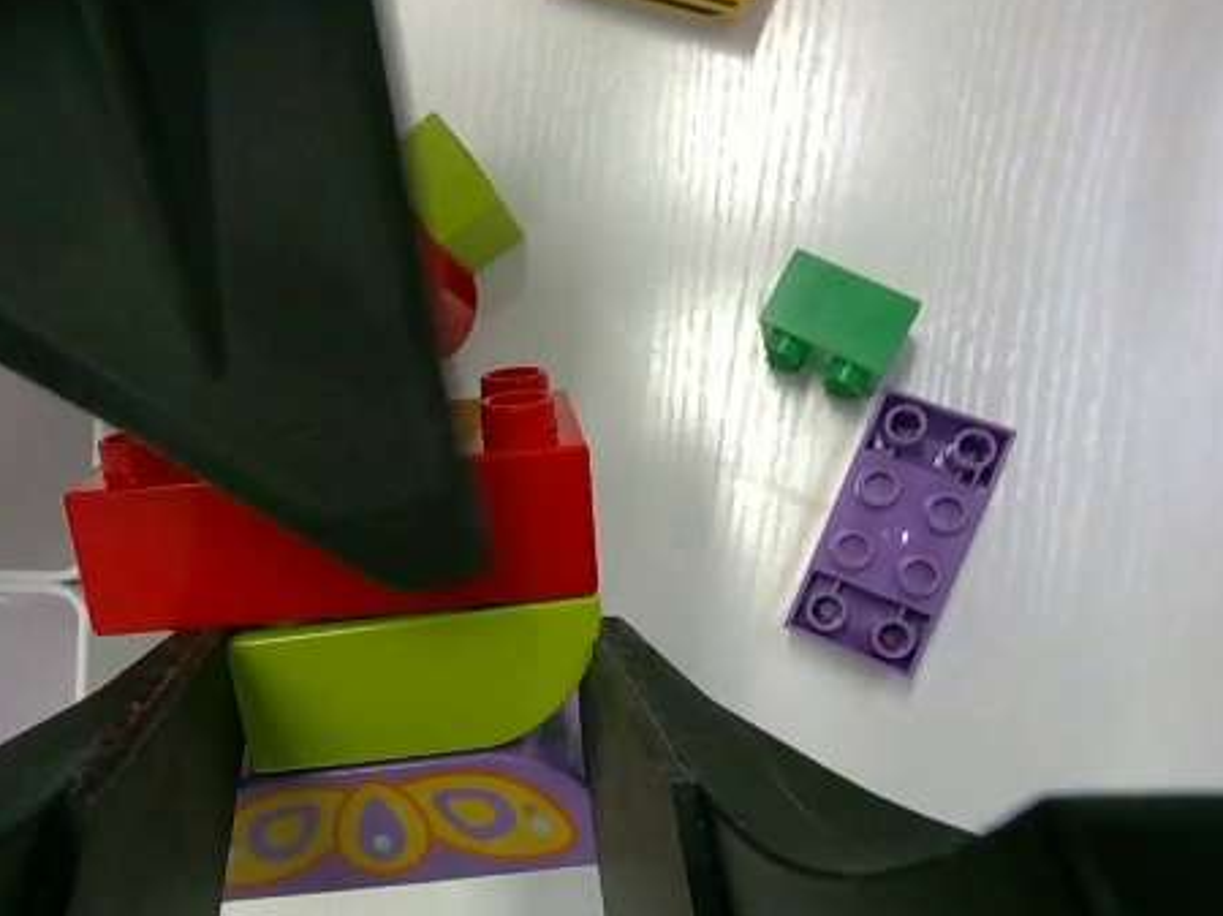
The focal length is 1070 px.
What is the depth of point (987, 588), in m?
0.262
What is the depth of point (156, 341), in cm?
10.3
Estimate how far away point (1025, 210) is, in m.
0.265
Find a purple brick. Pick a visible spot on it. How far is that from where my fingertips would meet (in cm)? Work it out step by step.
Where the fingertips would meet: at (412, 639), depth ≈ 14.9 cm
Purple brick: at (925, 471), depth ≈ 25.1 cm
Ahead = object depth - fingertip depth = 25.1 - 14.9 = 10.2 cm
Right of the fingertips ≈ 11.7 cm
Down from the fingertips ≈ -2.7 cm
Total distance = √(ahead² + right² + down²) = √(10.2² + 11.7² + (-2.7)²) = 15.8 cm
